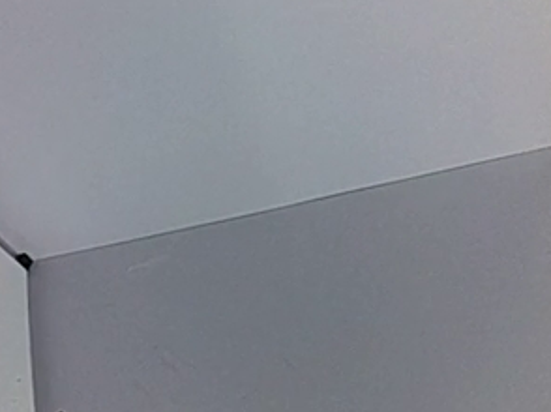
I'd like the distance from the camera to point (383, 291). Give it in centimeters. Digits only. 92.9
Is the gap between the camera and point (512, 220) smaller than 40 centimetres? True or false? false
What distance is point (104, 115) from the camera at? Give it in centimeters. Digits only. 74.4
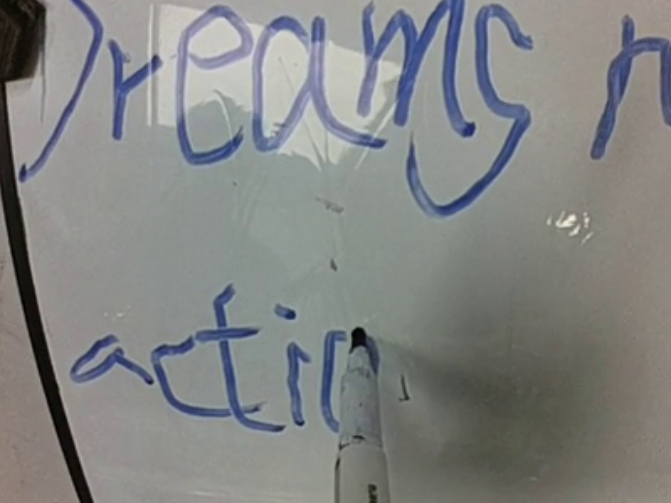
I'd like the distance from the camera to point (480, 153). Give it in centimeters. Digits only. 11.5
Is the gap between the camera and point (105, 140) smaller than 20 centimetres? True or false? true
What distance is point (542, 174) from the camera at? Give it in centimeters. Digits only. 11.3
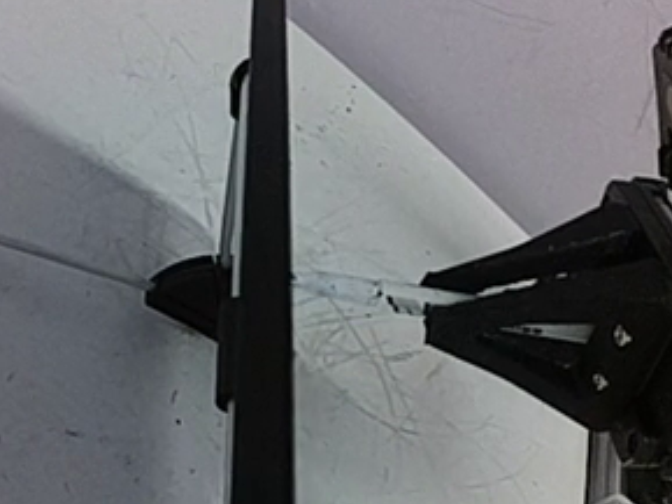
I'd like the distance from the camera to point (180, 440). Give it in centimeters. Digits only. 31.1
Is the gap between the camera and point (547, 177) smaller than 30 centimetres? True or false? false
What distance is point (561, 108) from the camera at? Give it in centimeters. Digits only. 68.3
